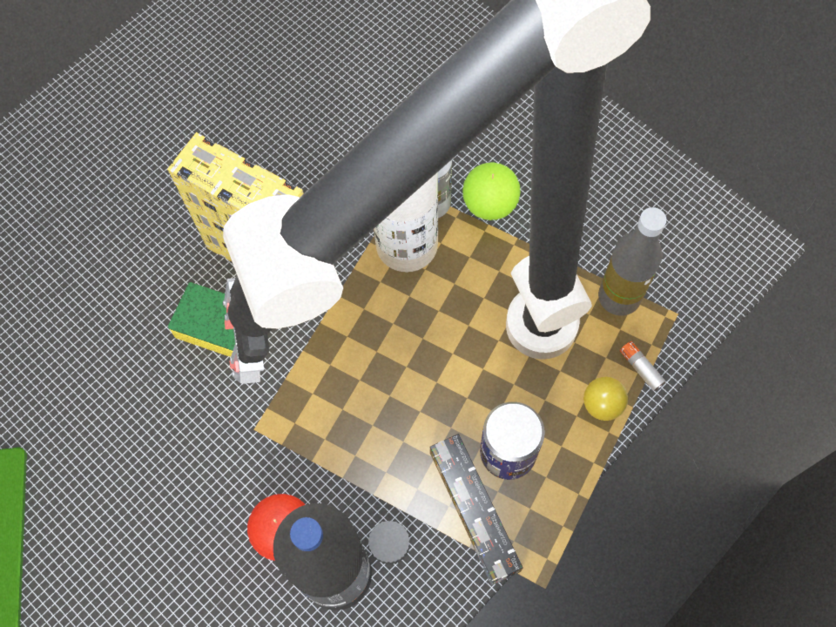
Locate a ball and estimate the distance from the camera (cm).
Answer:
(605, 398), 126.0 cm

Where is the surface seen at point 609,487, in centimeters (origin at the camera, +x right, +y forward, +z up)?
(39.9, 206.8, -36.2)

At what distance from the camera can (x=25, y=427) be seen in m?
1.321

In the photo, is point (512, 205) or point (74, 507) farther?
point (512, 205)

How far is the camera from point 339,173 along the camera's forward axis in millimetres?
747

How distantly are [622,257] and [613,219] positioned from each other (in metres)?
0.200

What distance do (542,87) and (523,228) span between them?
2.086ft

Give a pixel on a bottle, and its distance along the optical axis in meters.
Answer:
[322,556], 0.980 meters

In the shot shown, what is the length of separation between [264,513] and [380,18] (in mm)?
799

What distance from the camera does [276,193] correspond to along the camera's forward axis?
3.904 feet

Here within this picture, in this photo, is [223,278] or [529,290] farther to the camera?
[223,278]

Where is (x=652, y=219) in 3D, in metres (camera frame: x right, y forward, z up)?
(0.274, 1.158, 0.110)

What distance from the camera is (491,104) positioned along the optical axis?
710mm

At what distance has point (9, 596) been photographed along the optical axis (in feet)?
4.029

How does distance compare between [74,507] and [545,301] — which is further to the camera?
[74,507]

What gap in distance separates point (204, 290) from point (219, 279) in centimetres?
5.3

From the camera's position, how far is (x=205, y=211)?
1.267m

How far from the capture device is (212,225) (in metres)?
1.304

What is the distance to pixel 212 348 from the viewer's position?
1345 millimetres
